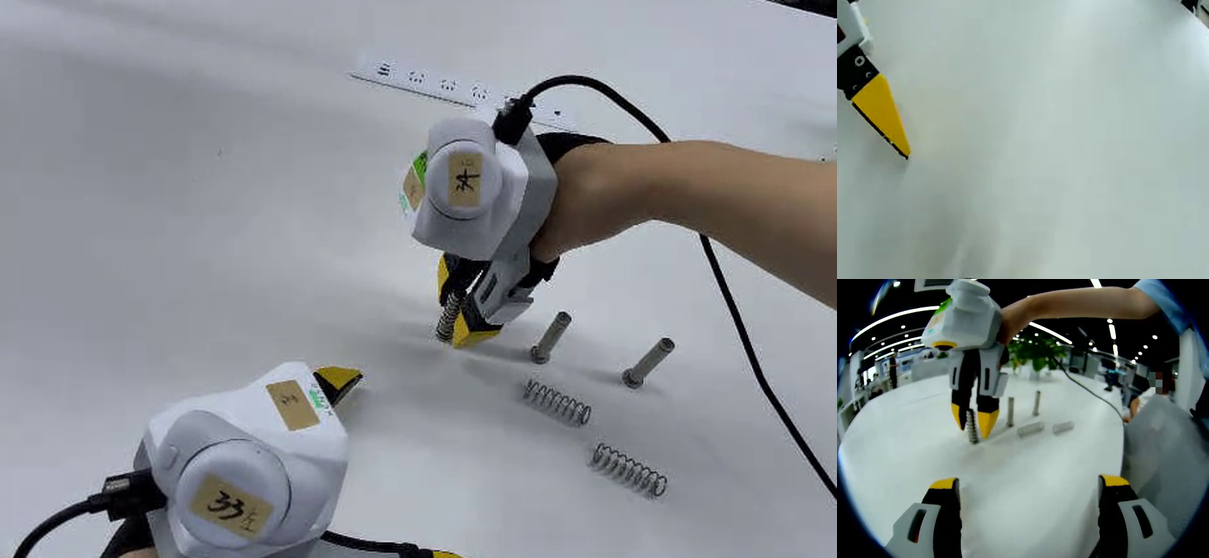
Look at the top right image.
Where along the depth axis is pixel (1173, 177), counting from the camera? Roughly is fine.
~8 in

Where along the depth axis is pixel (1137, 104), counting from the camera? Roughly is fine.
~8 in

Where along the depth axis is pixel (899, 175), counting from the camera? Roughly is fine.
~5 in

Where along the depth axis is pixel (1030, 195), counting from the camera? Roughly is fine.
~6 in

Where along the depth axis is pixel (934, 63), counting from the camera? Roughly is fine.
~7 in

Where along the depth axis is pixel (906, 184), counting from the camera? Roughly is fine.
~5 in

